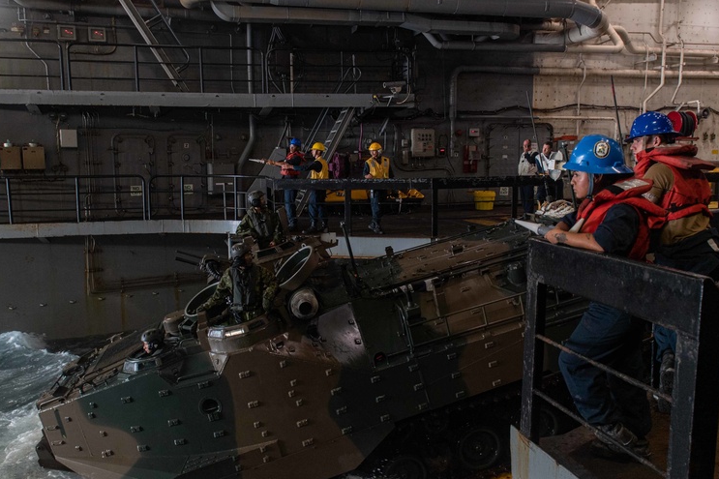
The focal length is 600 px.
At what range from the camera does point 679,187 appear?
3635 mm

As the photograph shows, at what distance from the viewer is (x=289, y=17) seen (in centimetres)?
1172

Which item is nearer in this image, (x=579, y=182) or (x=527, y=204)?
(x=579, y=182)

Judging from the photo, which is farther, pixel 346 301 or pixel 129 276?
pixel 129 276

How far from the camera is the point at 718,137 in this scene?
55.3ft

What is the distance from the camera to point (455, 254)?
662 centimetres

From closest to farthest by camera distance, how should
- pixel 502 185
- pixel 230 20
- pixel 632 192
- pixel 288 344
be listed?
1. pixel 632 192
2. pixel 288 344
3. pixel 502 185
4. pixel 230 20

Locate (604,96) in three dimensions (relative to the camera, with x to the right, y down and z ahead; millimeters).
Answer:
(6477, -3788, 15971)

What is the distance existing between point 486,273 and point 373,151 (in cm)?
511

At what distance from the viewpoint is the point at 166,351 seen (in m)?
5.98

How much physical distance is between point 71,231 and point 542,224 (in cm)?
862

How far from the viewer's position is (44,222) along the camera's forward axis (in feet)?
37.8

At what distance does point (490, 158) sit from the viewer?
15132mm

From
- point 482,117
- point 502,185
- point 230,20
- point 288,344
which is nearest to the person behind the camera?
point 288,344

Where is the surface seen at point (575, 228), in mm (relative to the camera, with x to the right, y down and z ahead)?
(1095, -54, 3058)

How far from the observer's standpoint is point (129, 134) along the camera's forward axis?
495 inches

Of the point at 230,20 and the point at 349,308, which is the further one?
the point at 230,20

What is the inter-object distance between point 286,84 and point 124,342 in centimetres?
786

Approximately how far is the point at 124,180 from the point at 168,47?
3039mm

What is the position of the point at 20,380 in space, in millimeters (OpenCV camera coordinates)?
(-5815, 2427, 10285)

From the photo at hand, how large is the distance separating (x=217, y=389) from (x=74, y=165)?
27.5 feet

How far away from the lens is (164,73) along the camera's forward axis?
42.3ft

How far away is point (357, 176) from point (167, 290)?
4.87 m
